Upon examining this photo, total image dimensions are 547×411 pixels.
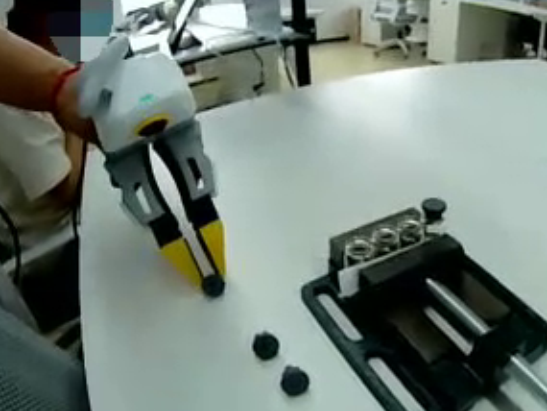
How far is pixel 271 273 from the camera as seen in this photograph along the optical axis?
34.1 centimetres

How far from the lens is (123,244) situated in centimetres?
41.3

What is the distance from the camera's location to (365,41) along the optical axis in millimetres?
4548

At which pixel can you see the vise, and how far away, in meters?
[432, 314], 0.246 meters

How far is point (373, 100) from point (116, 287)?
1.734 feet

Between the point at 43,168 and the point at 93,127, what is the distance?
553 millimetres

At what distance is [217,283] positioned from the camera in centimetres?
32.6

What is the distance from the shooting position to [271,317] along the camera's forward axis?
0.30 meters

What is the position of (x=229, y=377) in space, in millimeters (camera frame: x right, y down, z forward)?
(-34, 115, 259)

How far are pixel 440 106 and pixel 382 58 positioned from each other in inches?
146.64

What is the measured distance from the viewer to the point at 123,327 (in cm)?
31.3

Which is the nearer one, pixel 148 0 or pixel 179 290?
pixel 179 290

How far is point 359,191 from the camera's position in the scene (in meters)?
0.43

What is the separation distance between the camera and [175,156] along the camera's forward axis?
12.85 inches

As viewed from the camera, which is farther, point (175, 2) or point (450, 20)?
point (450, 20)

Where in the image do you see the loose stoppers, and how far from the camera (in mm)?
[265,342], 266 mm

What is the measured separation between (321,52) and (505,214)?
4442 mm

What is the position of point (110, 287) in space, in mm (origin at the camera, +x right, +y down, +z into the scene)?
(-157, 71, 358)

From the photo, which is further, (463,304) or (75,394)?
(75,394)
